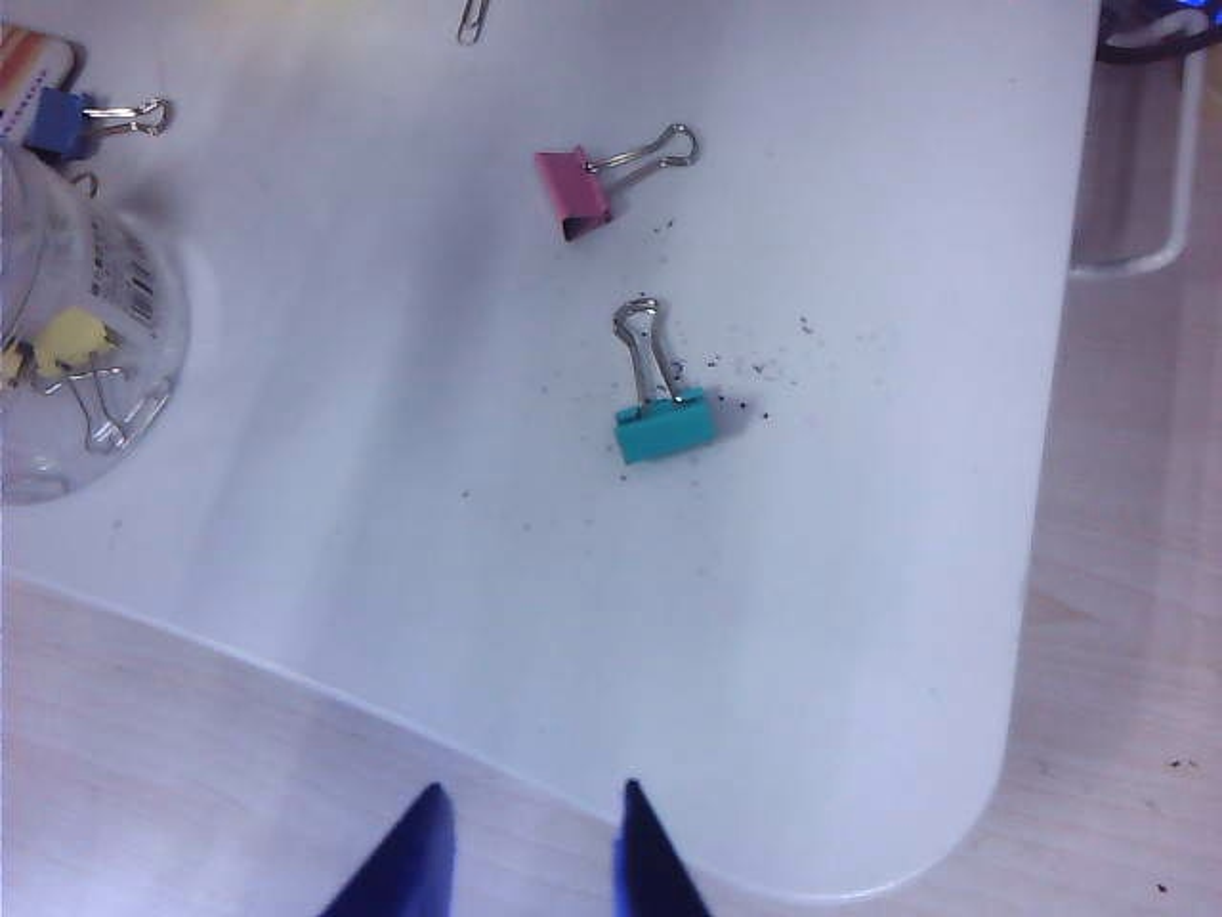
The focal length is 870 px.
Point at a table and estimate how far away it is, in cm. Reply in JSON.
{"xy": [802, 633], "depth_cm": 21.9}
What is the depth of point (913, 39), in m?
0.262
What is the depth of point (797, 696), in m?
0.216
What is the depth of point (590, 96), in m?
0.279
